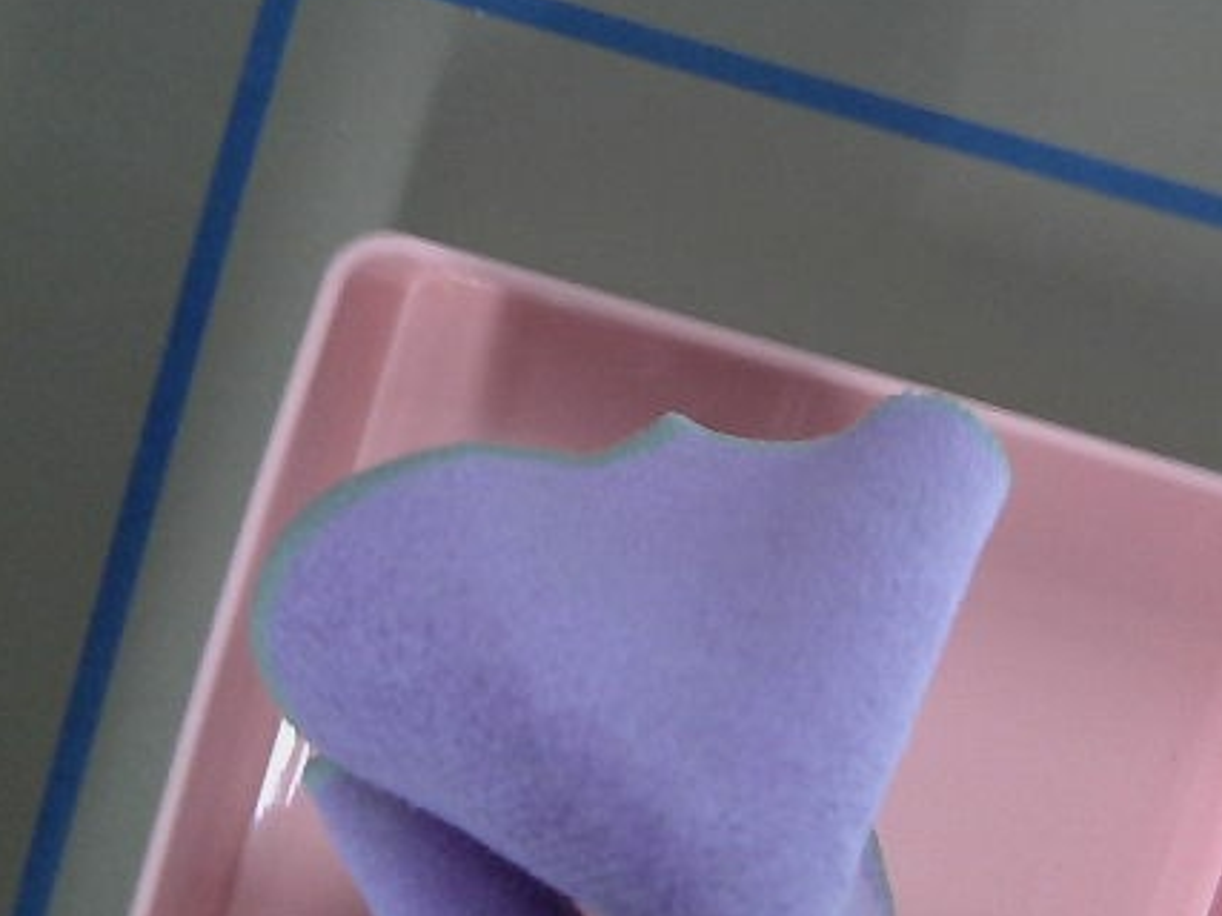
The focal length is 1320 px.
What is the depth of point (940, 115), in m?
0.406
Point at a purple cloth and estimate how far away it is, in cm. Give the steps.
Location: (653, 674)
Edge pixels: (279, 702), (922, 702)
Size in the image = 922 - 279 = 643 px
Physical size: about 8.6 cm
Depth = focal length * physical size / size in the image = 1320 * 8.6 / 643 = 17.7 cm
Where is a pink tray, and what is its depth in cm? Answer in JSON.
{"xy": [1146, 611], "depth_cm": 41.8}
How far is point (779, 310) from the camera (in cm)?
40.6
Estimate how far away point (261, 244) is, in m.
0.393
